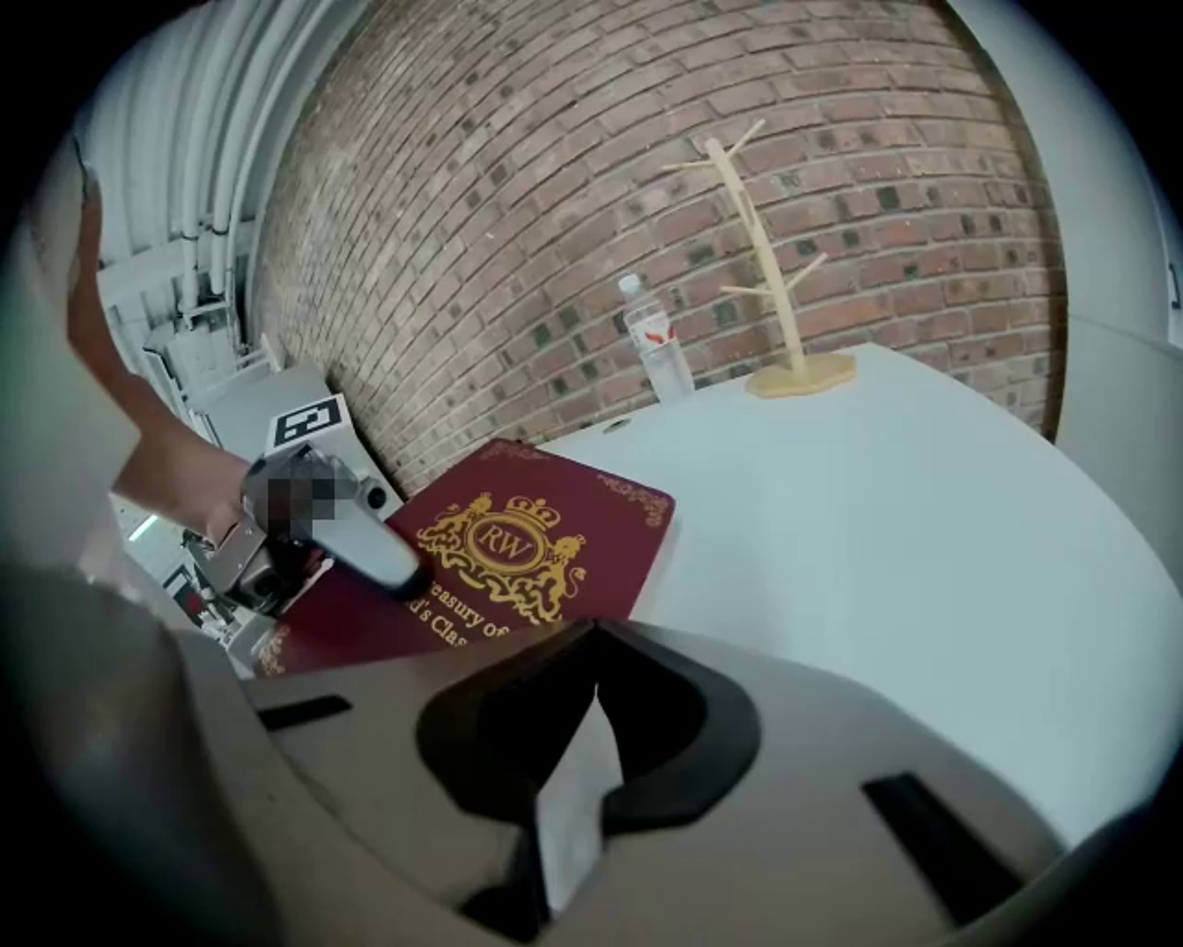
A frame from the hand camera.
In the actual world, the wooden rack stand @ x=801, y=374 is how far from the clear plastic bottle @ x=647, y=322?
about 237 mm
